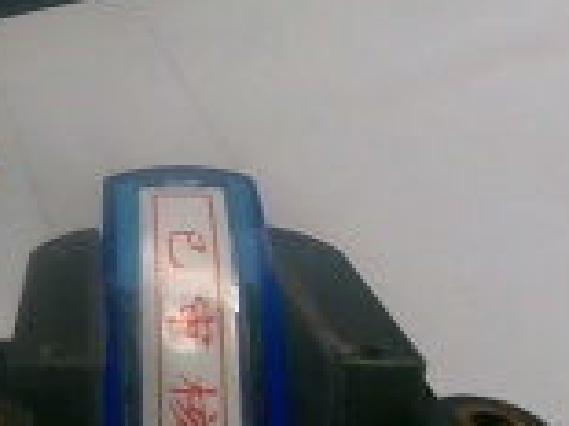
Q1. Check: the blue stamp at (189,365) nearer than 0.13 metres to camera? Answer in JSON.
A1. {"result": true}

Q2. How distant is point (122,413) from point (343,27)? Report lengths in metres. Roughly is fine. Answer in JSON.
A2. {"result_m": 0.41}

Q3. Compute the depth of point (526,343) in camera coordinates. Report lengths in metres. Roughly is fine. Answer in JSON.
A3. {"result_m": 0.31}

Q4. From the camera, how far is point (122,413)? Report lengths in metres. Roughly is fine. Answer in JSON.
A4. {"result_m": 0.08}

